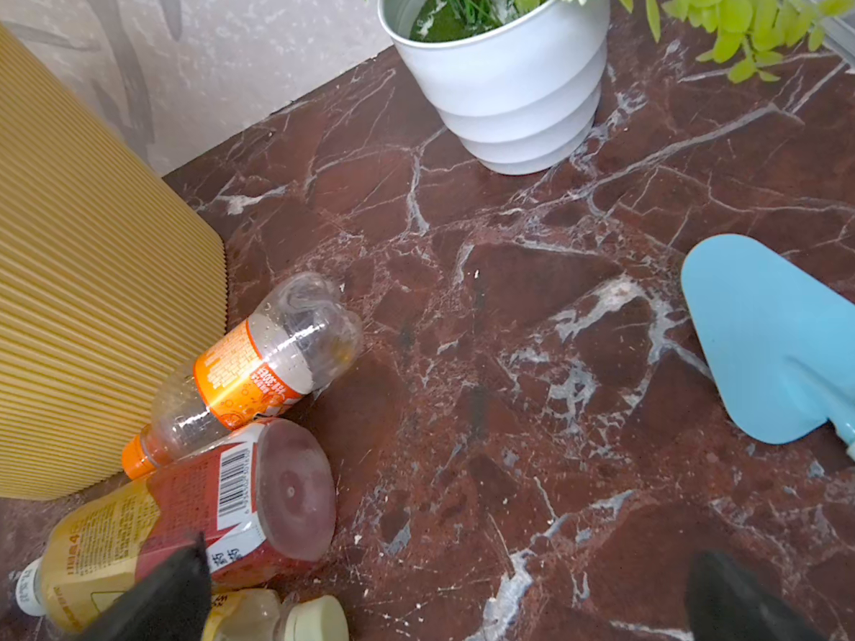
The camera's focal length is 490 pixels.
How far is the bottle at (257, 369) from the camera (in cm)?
28.5
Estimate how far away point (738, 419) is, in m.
0.214
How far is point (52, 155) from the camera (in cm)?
27.1
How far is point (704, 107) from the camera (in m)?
0.306
